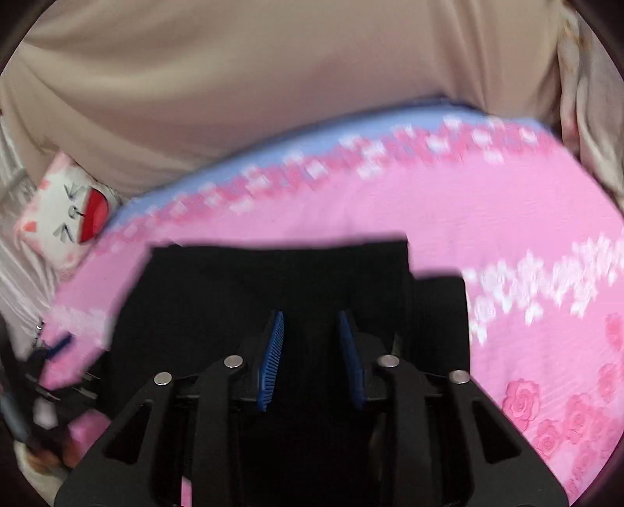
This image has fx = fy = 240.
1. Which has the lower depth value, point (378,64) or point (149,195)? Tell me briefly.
Point (378,64), by the look of it.
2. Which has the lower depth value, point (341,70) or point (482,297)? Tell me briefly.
Point (482,297), by the look of it.
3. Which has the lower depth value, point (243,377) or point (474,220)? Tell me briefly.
Point (243,377), by the look of it.
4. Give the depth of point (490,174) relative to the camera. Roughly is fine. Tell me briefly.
That's 9 inches.
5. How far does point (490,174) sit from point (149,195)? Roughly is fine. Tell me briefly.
About 32 inches, straight-line.
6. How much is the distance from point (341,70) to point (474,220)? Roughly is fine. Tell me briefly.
Looks like 11 inches.
